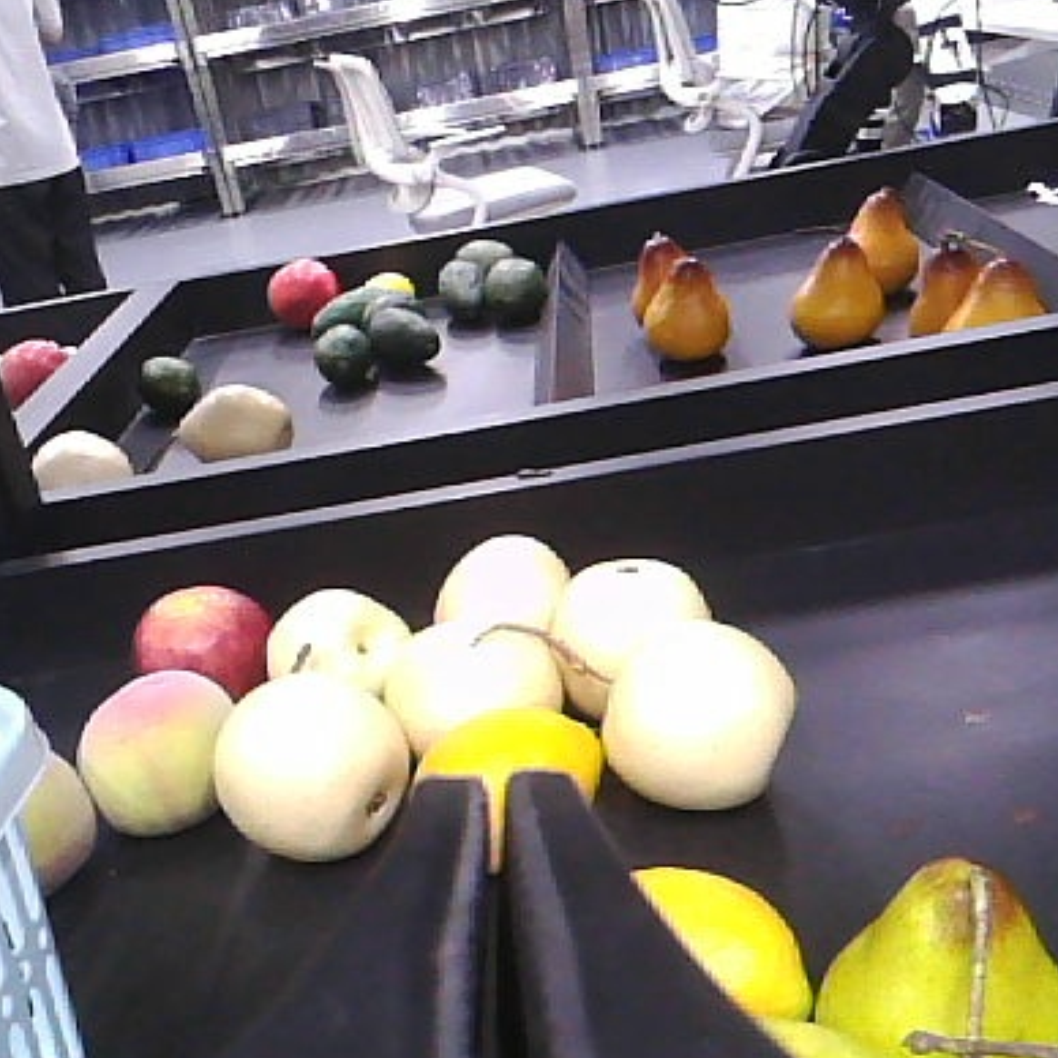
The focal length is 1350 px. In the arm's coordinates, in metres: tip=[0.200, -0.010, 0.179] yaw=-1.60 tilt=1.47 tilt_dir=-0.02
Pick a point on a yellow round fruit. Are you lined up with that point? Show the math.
Yellow round fruit: at (737, 933)
Going straight down, the gripper lands: below the image
Error right in the image: about 0.056 m
Error up in the image: about 0.237 m
Image right, in the arm's axes = (cos(yaw), sin(yaw)) = (cos(-1.60), sin(-1.60)) = (-0.029, -1.000)
Image up, in the arm's axes = (-sin(yaw), cos(yaw)) = (1.000, -0.029)
Move = error right * image right + error up * image up = 0.056 * (-0.029, -1.000) + 0.237 * (1.000, -0.029) = (0.235, -0.063) m
Target = tip + move = (0.200, -0.010) + (0.235, -0.063) = (0.435, -0.073) m
Length of the move = sqrt(0.235^2 + (-0.063)^2) = 0.243 m
Lined up (within 0.02 m)? 0.243 >= 0.02, so no
